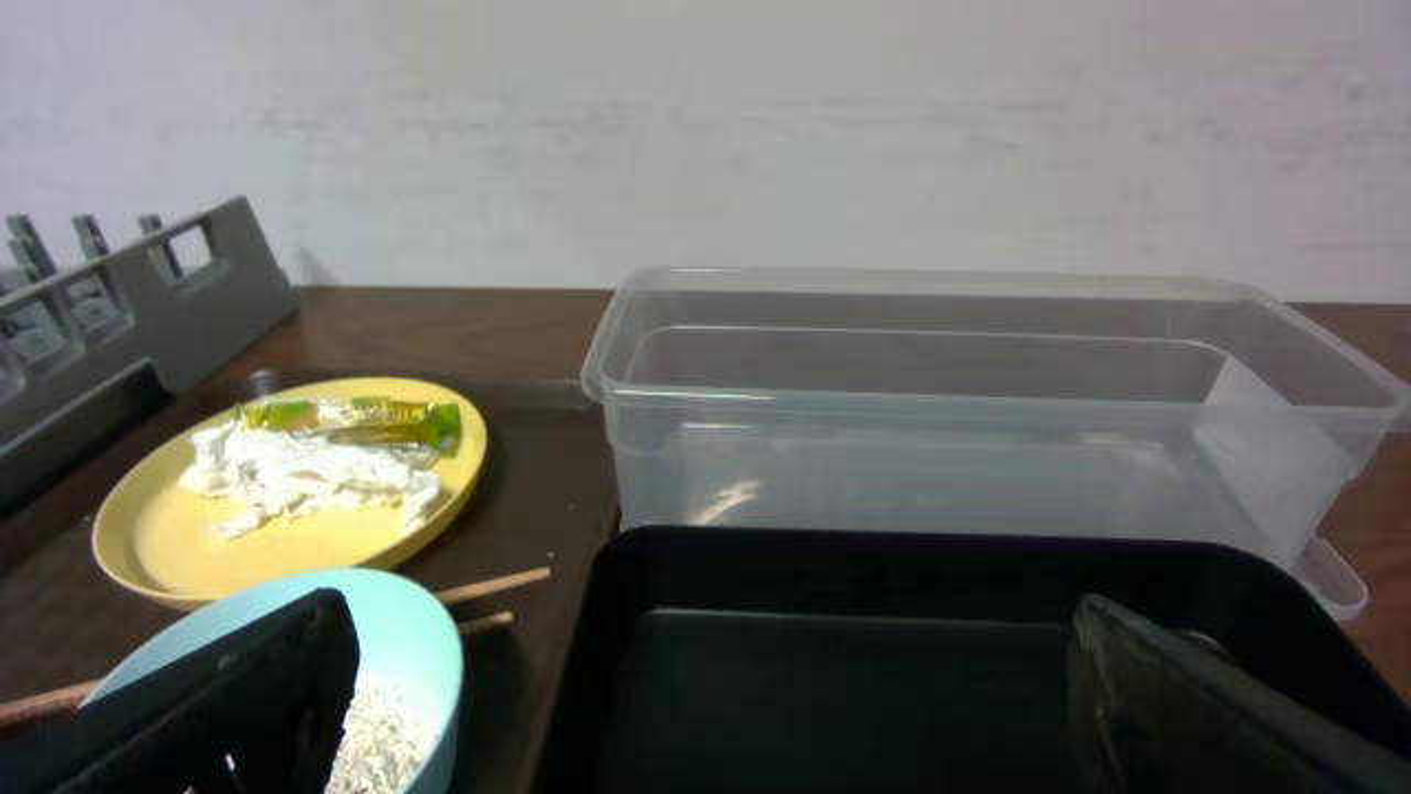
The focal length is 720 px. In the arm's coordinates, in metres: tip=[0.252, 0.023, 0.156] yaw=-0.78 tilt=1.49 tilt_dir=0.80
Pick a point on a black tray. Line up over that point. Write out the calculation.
Black tray: at (801, 660)
Spot straight below the gripper: below the picture
Gap right in the picture ≈ 0.031 m
Gap up in the picture ≈ 0.133 m
Picture right, in the arm's axes = (cos(yaw), sin(yaw)) = (cos(-0.78), sin(-0.78)) = (0.711, -0.703)
Picture up, in the arm's axes = (-sin(yaw), cos(yaw)) = (0.703, 0.711)
Move = gap right × picture right + gap up × picture up = 0.031 × (0.711, -0.703) + 0.133 × (0.703, 0.711) = (0.116, 0.073) m
Target = tip + move = (0.252, 0.023) + (0.116, 0.073) = (0.368, 0.096) m
Distance to move = √(0.116² + 0.073²) = 0.137 m
Lined up already (within 0.02 m)? 0.137 ≥ 0.02, so no
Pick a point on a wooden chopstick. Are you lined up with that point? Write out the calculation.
Wooden chopstick: at (516, 581)
Spot straight below the gripper: below the picture
Gap right in the picture ≈ -0.094 m
Gap up in the picture ≈ 0.176 m
Picture right, in the arm's axes = (cos(yaw), sin(yaw)) = (cos(-0.78), sin(-0.78)) = (0.711, -0.703)
Picture up, in the arm's axes = (-sin(yaw), cos(yaw)) = (0.703, 0.711)
Move = gap right × picture right + gap up × picture up = -0.094 × (0.711, -0.703) + 0.176 × (0.703, 0.711) = (0.057, 0.191) m
Target = tip + move = (0.252, 0.023) + (0.057, 0.191) = (0.309, 0.214) m
Distance to move = √(0.057² + 0.191²) = 0.199 m
Lined up (within 0.02 m)? 0.199 ≥ 0.02, so no
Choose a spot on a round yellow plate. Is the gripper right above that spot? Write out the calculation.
Round yellow plate: at (159, 552)
Spot straight below the gripper: below the picture
Gap right in the picture ≈ -0.273 m
Gap up in the picture ≈ 0.195 m
Picture right, in the arm's axes = (cos(yaw), sin(yaw)) = (cos(-0.78), sin(-0.78)) = (0.711, -0.703)
Picture up, in the arm's axes = (-sin(yaw), cos(yaw)) = (0.703, 0.711)
Move = gap right × picture right + gap up × picture up = -0.273 × (0.711, -0.703) + 0.195 × (0.703, 0.711) = (-0.057, 0.331) m
Target = tip + move = (0.252, 0.023) + (-0.057, 0.331) = (0.195, 0.354) m
Distance to move = √((-0.057)² + 0.331²) = 0.336 m
Lined up (within 0.02 m)? 0.336 ≥ 0.02, so no
